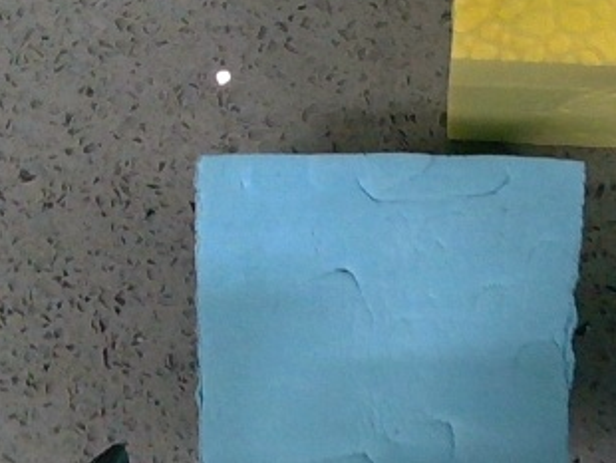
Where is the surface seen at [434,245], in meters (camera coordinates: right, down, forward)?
(0.018, 0.002, 0.114)

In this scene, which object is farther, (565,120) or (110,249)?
(110,249)

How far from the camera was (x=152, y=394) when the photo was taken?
17.9cm

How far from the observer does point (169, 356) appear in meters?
0.179

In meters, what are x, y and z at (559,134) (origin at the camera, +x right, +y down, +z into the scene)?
(0.049, -0.019, 0.153)

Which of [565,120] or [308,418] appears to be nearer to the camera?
[308,418]

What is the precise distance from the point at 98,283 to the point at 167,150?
0.034 metres

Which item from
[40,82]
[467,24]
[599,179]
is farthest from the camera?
[40,82]

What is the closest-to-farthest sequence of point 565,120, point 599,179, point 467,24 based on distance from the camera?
point 467,24
point 565,120
point 599,179

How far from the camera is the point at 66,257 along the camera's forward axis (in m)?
0.184

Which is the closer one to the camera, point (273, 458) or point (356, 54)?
point (273, 458)

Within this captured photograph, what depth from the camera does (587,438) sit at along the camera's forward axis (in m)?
0.160

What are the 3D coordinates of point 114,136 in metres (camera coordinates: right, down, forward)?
(-0.043, -0.021, 0.184)

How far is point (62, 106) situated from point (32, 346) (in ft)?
0.181

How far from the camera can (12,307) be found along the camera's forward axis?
18.6 centimetres

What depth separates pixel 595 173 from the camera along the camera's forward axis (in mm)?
164

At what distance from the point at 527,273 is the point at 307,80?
0.272 feet

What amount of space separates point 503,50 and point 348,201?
3.0 cm

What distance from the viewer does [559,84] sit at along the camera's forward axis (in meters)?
0.117

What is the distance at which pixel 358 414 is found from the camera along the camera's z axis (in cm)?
11.5

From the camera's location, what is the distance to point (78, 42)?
18.7 centimetres

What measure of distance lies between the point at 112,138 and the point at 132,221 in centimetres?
1.9
